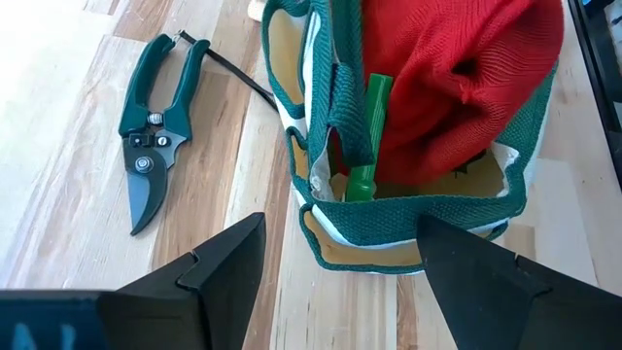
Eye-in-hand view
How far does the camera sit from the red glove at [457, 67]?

0.124 metres from the camera.

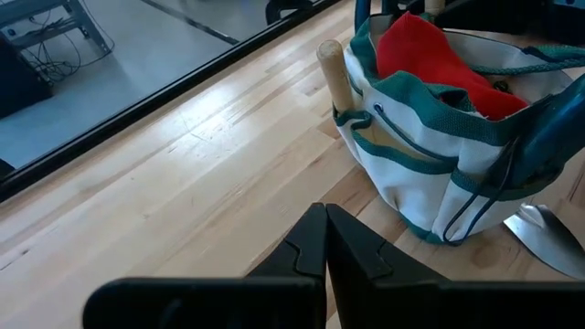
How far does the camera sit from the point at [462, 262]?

0.265 metres from the camera.

